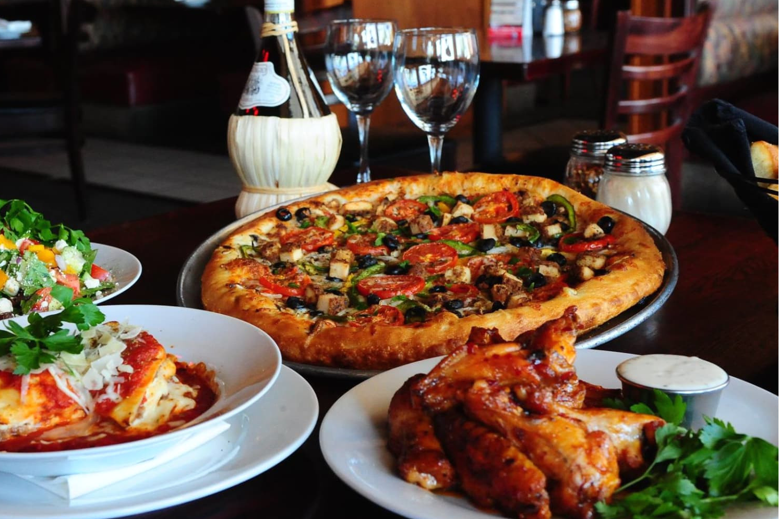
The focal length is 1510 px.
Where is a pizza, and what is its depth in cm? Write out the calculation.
Position in the image: (427, 265)
Edge pixels: (202, 285), (655, 245)
Apparent span = sqrt((655 - 202)**2 + (285 - 245)**2) = 455 px
Actual span ~ 40.8 cm
Depth = focal length * actual span / apparent span = 1510 * 40.8 / 455 = 135.4 cm
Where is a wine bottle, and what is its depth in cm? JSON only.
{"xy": [282, 112], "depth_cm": 155.5}
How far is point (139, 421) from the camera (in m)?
0.998
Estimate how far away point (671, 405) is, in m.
0.955
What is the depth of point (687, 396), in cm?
95.6
